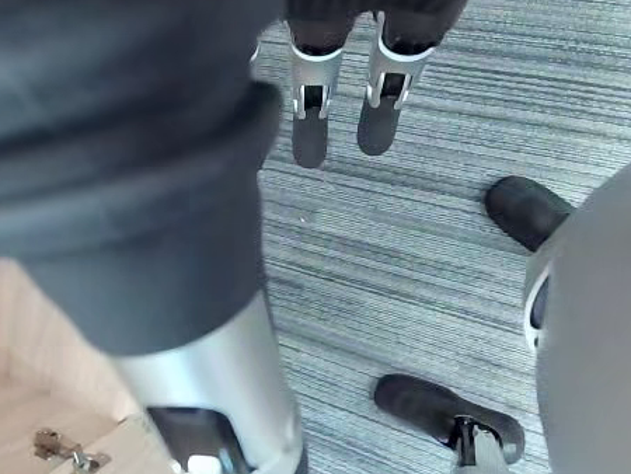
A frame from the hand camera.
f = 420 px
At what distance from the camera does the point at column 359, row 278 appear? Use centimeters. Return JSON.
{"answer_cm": 61.4}
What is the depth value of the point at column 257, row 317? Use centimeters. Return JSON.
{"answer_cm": 6.9}
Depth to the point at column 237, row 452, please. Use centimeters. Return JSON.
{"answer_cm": 7.0}
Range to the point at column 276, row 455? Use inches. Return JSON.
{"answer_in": 3.0}
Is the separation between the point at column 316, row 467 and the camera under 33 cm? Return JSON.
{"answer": false}
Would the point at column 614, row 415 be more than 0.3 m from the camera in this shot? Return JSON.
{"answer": false}
